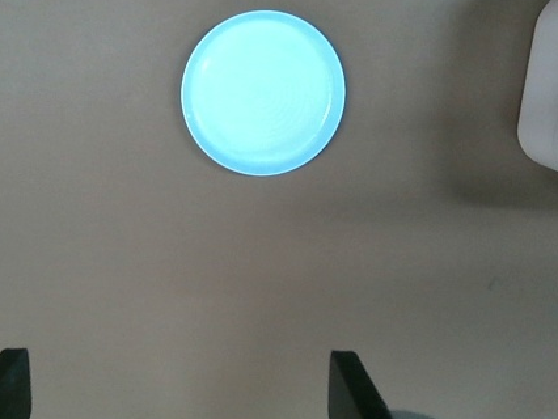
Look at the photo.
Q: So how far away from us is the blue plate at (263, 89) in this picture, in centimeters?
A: It's about 58.5 centimeters away.
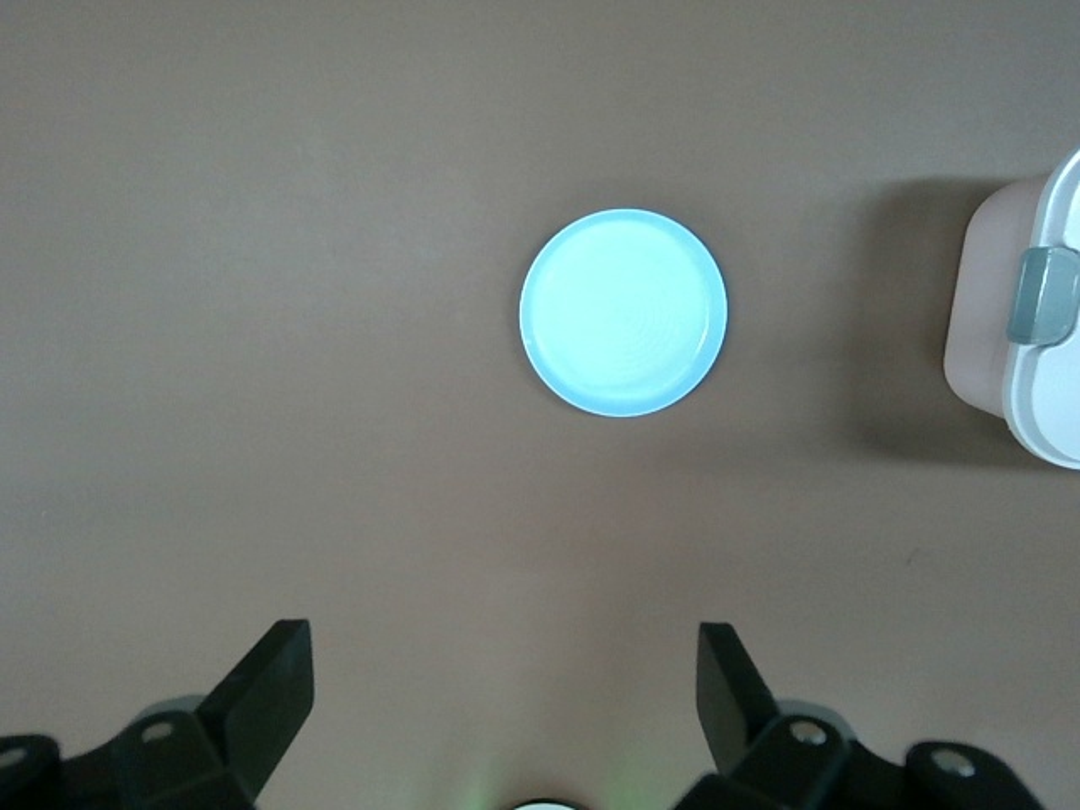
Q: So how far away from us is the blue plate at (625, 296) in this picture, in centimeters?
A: It's about 59.4 centimeters away.
